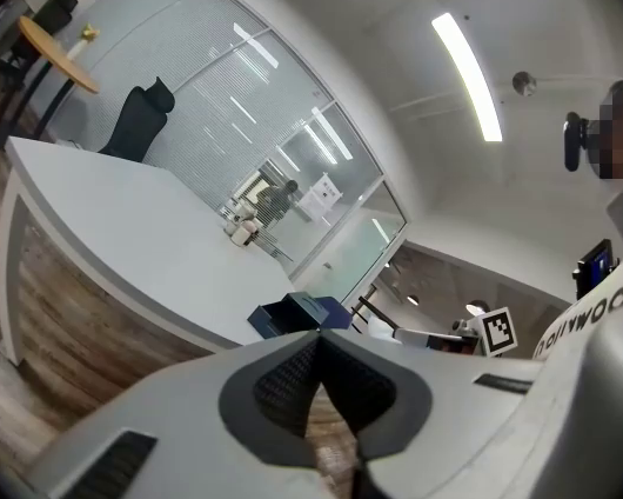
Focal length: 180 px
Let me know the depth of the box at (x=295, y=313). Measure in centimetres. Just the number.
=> 55.4
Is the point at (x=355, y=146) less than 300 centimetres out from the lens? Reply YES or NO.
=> YES.
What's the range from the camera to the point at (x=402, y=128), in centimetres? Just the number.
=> 207.0
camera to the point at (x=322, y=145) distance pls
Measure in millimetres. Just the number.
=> 1725
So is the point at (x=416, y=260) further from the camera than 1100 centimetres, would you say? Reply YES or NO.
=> NO.
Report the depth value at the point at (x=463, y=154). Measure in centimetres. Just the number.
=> 203.7
